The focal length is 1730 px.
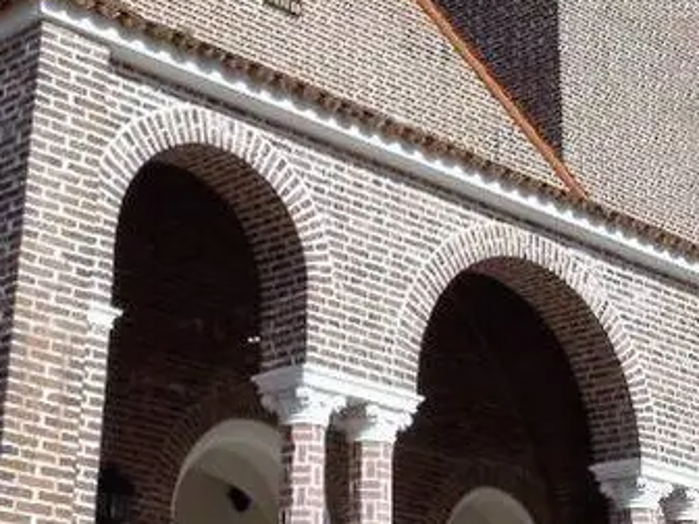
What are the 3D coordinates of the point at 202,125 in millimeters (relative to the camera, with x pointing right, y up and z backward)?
(-910, 846, -10662)

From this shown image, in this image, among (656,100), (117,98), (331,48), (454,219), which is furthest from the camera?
(656,100)

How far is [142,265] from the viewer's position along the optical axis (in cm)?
1397

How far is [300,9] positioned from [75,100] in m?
5.78

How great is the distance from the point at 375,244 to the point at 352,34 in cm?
465

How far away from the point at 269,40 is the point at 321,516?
5.62 meters

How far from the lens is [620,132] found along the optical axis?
20999 mm

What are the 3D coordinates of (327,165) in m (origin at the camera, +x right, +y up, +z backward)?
(-0.14, 0.64, -11.34)

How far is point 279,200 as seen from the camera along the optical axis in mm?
10989

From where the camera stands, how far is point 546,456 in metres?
16.4

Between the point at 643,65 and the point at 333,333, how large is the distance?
11685 mm

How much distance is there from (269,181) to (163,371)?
333cm

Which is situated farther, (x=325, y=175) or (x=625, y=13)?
(x=625, y=13)

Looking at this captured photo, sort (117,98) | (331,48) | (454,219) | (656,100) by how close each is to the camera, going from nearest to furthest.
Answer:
(117,98), (454,219), (331,48), (656,100)

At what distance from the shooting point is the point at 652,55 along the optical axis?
864 inches

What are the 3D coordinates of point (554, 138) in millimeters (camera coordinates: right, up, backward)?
(2386, 1452, -20334)

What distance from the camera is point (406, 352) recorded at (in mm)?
11504

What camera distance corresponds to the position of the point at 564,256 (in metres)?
12.9

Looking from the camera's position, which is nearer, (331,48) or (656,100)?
(331,48)

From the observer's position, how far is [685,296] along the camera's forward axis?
13.8 meters

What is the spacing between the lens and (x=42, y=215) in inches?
374

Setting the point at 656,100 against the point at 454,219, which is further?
the point at 656,100

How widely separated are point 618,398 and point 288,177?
3.50 meters
